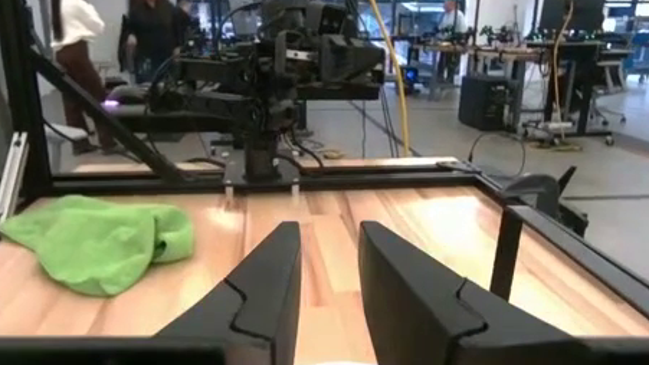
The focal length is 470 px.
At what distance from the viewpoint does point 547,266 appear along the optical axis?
563 mm

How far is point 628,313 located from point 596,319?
0.037 meters

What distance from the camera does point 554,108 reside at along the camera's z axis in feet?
15.865

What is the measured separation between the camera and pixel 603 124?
511.1 cm

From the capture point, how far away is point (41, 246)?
1.696 ft

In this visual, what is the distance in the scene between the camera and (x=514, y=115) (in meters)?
4.986

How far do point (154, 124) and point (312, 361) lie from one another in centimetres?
92.2

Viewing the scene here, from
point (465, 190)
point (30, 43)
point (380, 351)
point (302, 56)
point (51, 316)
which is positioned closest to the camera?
point (380, 351)

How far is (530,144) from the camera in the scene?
478.1 centimetres

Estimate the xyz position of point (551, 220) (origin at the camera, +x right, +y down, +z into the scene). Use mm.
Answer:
(315, 52, 673)

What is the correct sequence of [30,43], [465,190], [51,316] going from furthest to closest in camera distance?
[465,190] → [30,43] → [51,316]

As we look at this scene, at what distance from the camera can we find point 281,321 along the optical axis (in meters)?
0.066

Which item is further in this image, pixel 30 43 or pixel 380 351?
pixel 30 43

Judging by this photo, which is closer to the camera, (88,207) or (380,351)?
(380,351)

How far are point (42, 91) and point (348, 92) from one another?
51.7 cm

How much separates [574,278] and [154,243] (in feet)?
1.549

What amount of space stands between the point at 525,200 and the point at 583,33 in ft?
15.215

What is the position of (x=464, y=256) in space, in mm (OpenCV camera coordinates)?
(169, 90, 587)

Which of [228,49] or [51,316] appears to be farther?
[228,49]

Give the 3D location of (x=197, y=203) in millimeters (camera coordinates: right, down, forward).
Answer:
(-201, 32, 724)

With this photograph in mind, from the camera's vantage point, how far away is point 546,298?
49.8 cm

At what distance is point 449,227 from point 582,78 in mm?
4786

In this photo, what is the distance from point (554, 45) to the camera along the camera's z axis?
4512 millimetres
